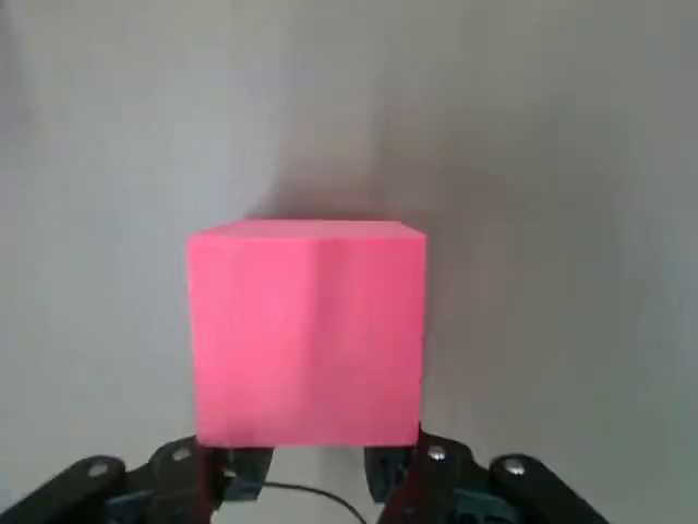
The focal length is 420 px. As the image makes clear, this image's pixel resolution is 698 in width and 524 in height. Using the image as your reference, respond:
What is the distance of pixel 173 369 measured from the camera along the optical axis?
17.5cm

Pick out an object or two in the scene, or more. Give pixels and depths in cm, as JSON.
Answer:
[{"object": "red cube", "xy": [304, 334], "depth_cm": 10.3}]

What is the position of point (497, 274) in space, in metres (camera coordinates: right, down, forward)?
(0.059, 0.003, 0.172)

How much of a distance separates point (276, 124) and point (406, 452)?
4.78 inches

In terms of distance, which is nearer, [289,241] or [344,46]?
[289,241]

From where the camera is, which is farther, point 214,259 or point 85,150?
point 85,150

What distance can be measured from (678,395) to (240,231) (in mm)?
200

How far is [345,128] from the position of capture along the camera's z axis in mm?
160

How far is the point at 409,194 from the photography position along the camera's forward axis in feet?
0.543

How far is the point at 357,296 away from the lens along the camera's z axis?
0.335ft

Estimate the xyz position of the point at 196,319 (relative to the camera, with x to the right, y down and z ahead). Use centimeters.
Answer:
(-3.8, 1.3, 10.2)

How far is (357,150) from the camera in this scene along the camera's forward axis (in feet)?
0.531

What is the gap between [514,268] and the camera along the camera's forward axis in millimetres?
172

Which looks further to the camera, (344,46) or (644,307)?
(644,307)

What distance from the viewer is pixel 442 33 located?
0.156m

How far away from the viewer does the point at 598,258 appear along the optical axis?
17.3cm

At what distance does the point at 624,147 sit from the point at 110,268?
20.9cm

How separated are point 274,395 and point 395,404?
0.031m
